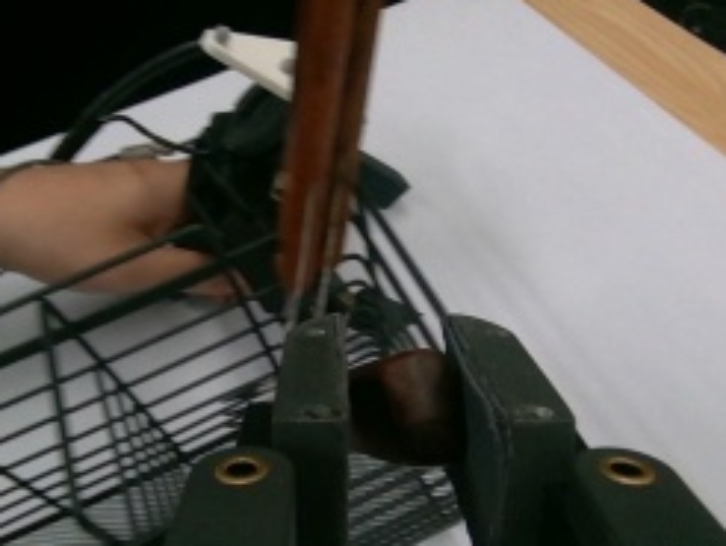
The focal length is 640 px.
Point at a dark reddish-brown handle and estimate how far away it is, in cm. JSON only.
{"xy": [399, 405], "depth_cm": 9.4}
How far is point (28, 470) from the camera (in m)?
0.320
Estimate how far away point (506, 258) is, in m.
0.352
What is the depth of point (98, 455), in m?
0.314
